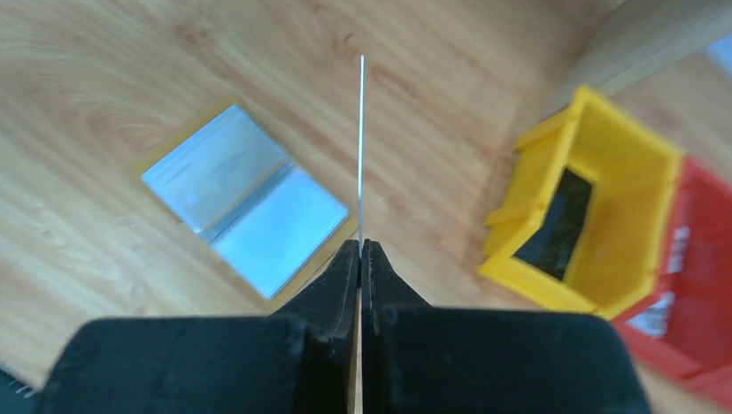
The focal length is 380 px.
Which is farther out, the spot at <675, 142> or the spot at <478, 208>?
the spot at <675, 142>
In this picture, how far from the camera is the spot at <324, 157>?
33.5cm
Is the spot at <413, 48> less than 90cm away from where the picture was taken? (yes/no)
yes
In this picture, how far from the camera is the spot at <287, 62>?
34.3cm
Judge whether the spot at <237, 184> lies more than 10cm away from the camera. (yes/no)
yes
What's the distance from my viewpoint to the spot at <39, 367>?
25.0cm
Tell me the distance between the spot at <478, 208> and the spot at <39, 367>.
36.5cm
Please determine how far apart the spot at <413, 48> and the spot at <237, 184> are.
22.4cm
